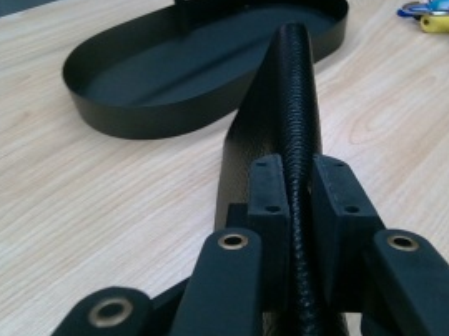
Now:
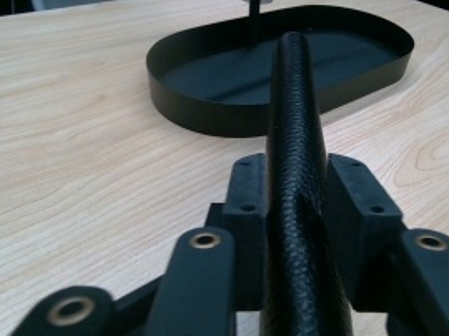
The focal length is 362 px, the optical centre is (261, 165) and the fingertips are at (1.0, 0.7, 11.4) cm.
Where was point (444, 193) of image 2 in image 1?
[377, 165]
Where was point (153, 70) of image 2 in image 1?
[71, 82]
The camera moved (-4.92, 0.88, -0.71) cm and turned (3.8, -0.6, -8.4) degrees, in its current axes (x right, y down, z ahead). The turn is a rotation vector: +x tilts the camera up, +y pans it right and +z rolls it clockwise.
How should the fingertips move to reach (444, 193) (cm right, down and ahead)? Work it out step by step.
Match in image 1: (377, 165)
Lens distortion: small
With the camera's turn undone = (377, 165) rotated by (-3.8, 0.6, 8.4) degrees = (379, 206)
Parallax in x = 379 - 444 = -65 px
Pixels from centre = 379 - 261 = 118 px
Depth = (focal length × move right - pixels from centre × move ahead) / parallax = (362 × (-4.92) - 118 × (-0.71)) / (-65) = (-1781.04 - (-83.78)) / (-65) = -1697.26 / (-65) = 26.1 cm
Right of the camera ≈ 13.3 cm
Down from the camera ≈ 2.1 cm
From the fingertips = (right, down, depth) - fingertips = (13.3, 2.1, 26.1) - (1.0, 0.7, 11.4) = (12.3, 1.4, 14.7) cm
Between the fingers? no
